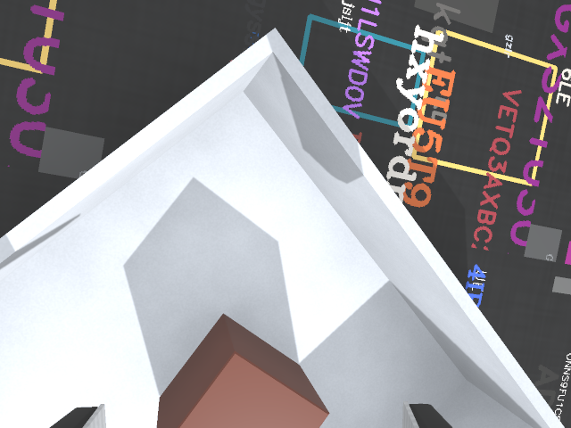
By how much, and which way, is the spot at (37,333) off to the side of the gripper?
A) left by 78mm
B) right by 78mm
A
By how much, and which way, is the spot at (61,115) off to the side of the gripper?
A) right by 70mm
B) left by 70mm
B
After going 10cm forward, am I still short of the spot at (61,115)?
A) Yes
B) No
B
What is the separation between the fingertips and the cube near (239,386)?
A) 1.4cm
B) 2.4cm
B
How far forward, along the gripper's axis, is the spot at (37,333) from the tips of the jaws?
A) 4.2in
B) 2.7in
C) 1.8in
C
